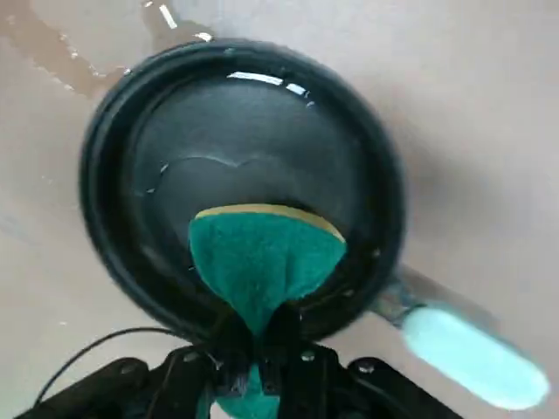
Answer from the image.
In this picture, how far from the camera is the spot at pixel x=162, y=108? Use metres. 0.172 m from the camera.
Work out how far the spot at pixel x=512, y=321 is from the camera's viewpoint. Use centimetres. 19.2 cm, roughly.
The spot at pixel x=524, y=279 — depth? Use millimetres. Close to 182 mm.
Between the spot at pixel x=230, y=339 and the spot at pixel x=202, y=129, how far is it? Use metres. roughly 0.110 m
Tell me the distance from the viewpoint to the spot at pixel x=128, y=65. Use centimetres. Depth: 17.4 cm.
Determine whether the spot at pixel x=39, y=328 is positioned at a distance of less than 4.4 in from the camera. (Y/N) N
